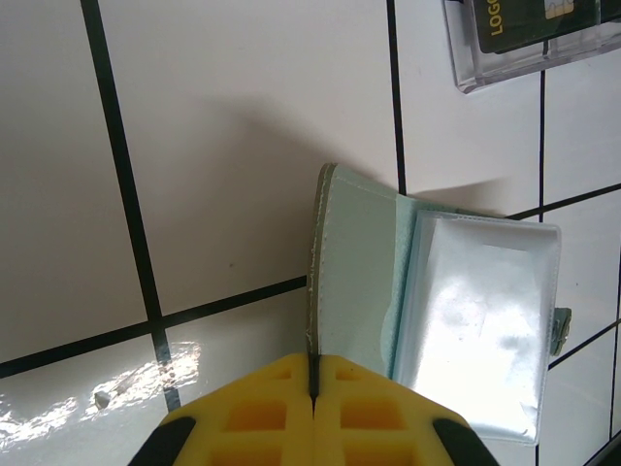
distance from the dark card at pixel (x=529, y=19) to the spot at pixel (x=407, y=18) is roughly 0.045 metres
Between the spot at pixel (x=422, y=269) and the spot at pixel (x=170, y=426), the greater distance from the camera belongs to the spot at pixel (x=422, y=269).
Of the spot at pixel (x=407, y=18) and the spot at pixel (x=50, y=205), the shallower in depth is the spot at pixel (x=50, y=205).
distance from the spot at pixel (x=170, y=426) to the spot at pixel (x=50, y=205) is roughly 0.064 metres
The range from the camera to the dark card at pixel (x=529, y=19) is 0.141 metres.
